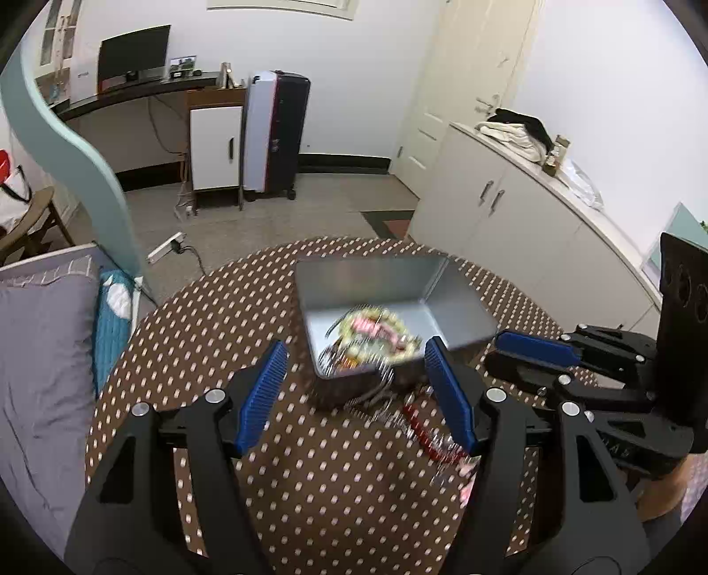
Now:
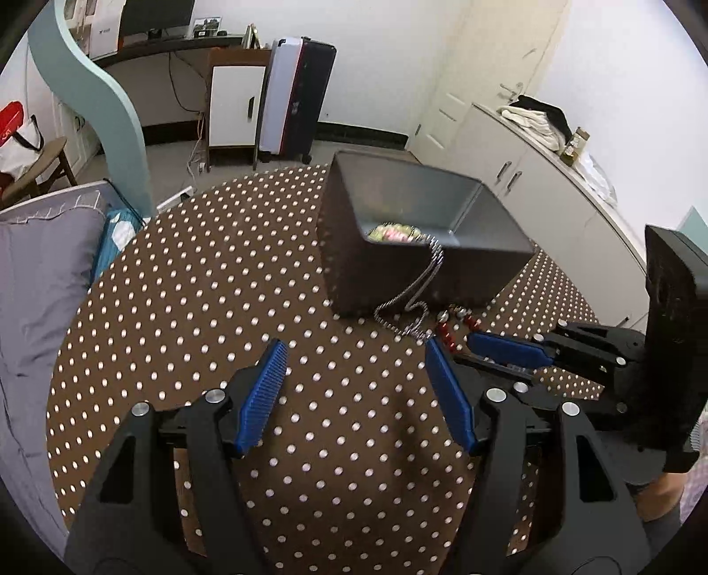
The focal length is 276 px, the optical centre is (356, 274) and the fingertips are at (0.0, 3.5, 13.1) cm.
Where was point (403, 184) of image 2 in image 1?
[368, 272]
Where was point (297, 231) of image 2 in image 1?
[275, 313]
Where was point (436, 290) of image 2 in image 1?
[402, 377]
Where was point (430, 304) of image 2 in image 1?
[397, 390]
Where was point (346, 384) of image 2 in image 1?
[324, 467]
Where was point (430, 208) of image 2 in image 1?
[398, 285]
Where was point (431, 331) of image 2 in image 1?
[399, 412]
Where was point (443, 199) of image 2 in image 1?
[410, 277]
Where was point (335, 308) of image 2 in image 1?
[311, 402]
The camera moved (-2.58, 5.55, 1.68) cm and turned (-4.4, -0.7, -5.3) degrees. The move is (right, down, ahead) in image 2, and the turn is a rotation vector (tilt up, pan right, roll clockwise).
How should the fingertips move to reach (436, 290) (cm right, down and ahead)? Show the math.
Match in image 1: (402, 377)
Lens distortion: too large to triangulate
Estimated depth: about 17.6 cm
Right of the camera: about 5.3 cm
Down from the camera: about 1.0 cm
From the fingertips = (right, down, depth) - fingertips = (5.3, 1.0, 17.6) - (0.0, 3.5, 13.1) = (5.3, -2.5, 4.5) cm
Between the fingers? no
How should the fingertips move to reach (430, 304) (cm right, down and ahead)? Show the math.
Match in image 1: (397, 390)
Lens distortion: too large to triangulate
Estimated depth: about 19.1 cm
Right of the camera: about 5.3 cm
Down from the camera: about 2.2 cm
From the fingertips = (right, down, depth) - fingertips = (5.3, 2.2, 19.1) - (0.0, 3.5, 13.1) = (5.3, -1.3, 6.0) cm
Between the fingers? no
